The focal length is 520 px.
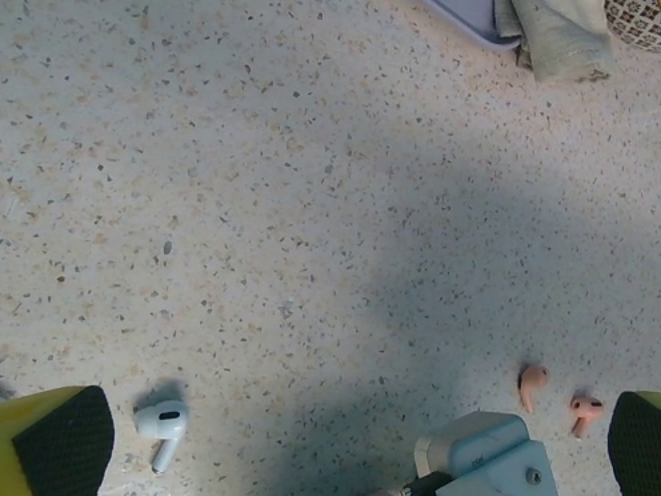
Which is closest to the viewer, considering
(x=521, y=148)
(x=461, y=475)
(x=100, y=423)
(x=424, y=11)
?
(x=100, y=423)

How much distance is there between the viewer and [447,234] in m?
0.298

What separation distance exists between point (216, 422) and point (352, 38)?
0.639 feet

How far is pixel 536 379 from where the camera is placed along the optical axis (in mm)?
335

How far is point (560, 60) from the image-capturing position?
0.277 m

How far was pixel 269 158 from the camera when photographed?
0.240 meters

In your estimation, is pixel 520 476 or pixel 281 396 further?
pixel 281 396

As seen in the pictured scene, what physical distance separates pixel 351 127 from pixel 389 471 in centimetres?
19.1

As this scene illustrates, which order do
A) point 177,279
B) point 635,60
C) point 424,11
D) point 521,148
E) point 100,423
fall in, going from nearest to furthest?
point 100,423 < point 177,279 < point 424,11 < point 521,148 < point 635,60

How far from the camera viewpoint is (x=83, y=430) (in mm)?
90

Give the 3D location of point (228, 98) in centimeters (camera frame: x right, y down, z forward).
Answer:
(-4.5, -6.6, 22.8)

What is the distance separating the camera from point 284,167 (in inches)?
9.62

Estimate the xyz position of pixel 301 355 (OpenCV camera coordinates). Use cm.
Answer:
(-1.4, 5.3, 25.9)

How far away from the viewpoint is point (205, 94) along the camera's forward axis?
223 mm

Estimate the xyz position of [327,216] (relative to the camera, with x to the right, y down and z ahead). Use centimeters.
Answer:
(-0.1, -1.6, 25.8)

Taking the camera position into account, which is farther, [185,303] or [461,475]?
[185,303]

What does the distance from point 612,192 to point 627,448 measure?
0.338 m

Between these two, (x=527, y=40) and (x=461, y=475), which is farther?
(x=527, y=40)

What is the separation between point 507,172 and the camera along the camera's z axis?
31.7 centimetres

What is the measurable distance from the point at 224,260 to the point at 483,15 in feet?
0.664

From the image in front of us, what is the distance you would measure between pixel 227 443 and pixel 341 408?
62mm

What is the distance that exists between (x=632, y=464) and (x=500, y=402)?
265mm

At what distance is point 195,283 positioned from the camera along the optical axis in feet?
0.754
